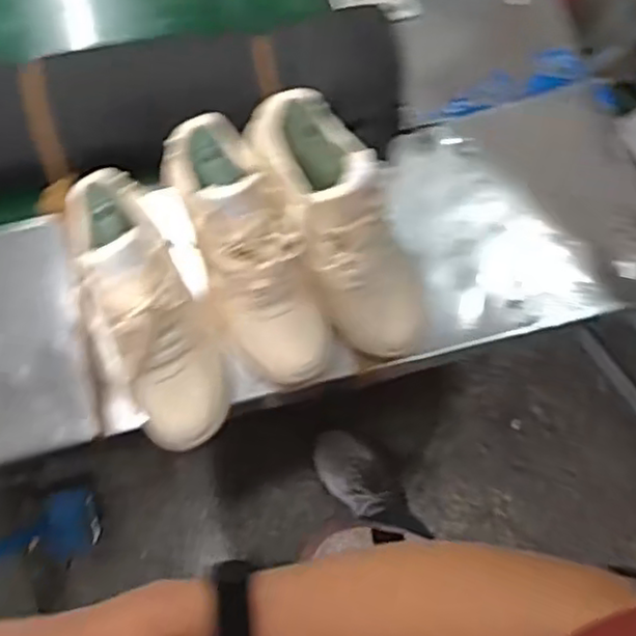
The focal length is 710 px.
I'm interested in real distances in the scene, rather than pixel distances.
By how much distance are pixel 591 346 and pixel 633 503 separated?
0.983 ft

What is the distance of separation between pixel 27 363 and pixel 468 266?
1.506 ft

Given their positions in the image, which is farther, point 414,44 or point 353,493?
point 353,493

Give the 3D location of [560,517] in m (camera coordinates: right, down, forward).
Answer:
(0.465, 0.381, 1.461)

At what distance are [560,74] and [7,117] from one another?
66.1 cm

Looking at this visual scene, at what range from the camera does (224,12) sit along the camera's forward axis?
0.842m

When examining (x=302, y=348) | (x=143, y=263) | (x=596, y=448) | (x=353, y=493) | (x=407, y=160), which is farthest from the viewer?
(x=596, y=448)

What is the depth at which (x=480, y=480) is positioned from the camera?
1.424 m

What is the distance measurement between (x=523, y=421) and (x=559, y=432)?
0.068 meters

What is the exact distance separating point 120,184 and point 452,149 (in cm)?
35.0

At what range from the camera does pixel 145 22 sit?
862mm

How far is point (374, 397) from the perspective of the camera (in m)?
1.416

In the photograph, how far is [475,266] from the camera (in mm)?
746

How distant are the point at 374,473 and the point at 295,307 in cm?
80.4

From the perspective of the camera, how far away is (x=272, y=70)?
730 millimetres

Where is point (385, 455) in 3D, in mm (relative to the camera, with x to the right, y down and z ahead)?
(127, 263, 1412)

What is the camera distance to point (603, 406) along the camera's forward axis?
1.429 m

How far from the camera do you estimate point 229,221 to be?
0.617 metres

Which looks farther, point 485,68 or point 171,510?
point 171,510

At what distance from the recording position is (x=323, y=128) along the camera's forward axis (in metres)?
0.651

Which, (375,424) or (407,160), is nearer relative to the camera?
(407,160)

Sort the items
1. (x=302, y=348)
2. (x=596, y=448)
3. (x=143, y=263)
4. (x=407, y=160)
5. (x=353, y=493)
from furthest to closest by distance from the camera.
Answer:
(x=596, y=448), (x=353, y=493), (x=407, y=160), (x=302, y=348), (x=143, y=263)

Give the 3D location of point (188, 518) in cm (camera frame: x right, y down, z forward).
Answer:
(-24.7, 37.8, 136.3)
